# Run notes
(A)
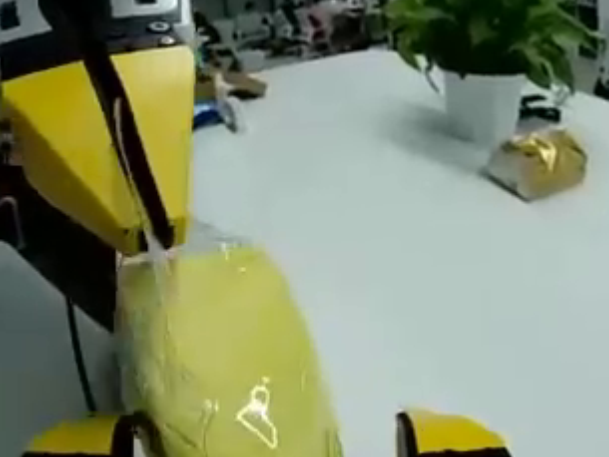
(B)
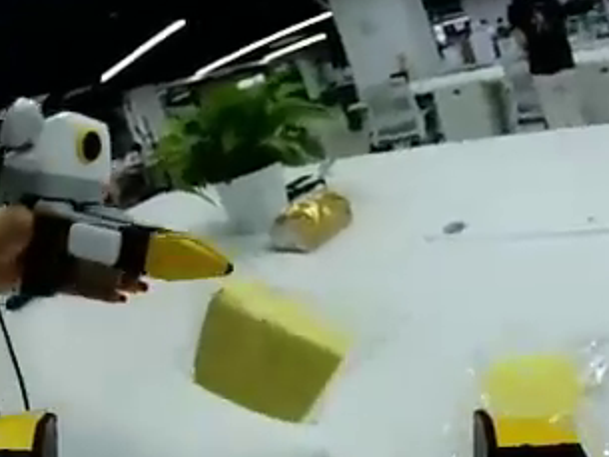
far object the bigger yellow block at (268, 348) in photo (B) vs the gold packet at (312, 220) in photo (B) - the gold packet
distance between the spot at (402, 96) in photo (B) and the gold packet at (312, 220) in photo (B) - 297 centimeters
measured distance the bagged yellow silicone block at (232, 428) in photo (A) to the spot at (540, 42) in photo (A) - 74 centimeters
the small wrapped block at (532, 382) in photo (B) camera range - 25 centimeters
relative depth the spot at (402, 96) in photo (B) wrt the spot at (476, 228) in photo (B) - 276 centimeters
